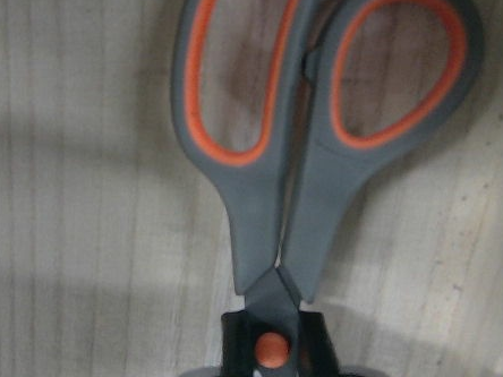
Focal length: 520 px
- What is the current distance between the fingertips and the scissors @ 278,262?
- Distance is 3.2 centimetres.
